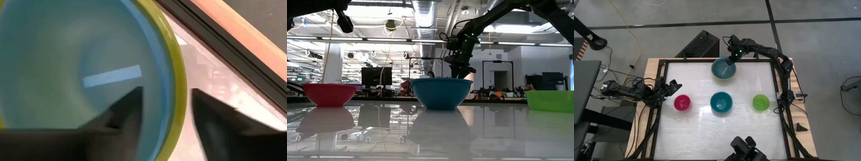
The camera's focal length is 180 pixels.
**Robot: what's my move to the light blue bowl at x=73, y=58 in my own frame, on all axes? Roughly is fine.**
85 mm left / 1 mm up / 66 mm forward.

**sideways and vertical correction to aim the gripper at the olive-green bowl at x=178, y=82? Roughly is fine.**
8 mm right / 4 mm up.

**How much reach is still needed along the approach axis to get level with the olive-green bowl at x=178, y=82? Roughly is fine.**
About 8 mm.

